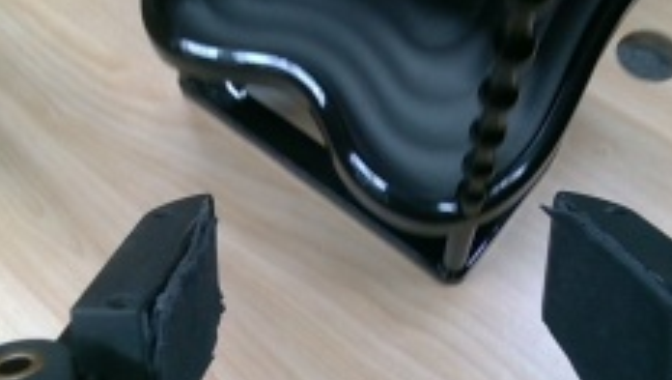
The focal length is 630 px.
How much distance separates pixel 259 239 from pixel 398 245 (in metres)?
0.097

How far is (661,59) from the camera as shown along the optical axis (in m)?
0.488

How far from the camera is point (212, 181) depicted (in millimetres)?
465

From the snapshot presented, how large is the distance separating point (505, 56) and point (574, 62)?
116 millimetres

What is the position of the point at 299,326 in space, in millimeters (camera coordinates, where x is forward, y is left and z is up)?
(414, 24, -90)

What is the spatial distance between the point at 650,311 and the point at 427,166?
0.265 meters

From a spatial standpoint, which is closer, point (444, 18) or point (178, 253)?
point (178, 253)

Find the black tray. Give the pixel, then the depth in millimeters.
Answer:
(372, 36), 366 millimeters

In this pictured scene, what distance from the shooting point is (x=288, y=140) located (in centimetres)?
46.5

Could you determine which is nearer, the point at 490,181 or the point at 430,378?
the point at 490,181

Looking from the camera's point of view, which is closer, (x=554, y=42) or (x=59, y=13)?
(x=554, y=42)

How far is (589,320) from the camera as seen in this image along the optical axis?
88 mm

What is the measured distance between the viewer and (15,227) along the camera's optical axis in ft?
1.510

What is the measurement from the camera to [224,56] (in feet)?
1.244

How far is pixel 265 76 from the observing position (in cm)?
37.4

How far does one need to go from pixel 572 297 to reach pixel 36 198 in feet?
1.500

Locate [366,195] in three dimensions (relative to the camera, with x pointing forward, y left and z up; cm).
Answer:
(34.0, -1.6, -0.3)

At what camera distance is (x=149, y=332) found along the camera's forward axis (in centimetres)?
6.9
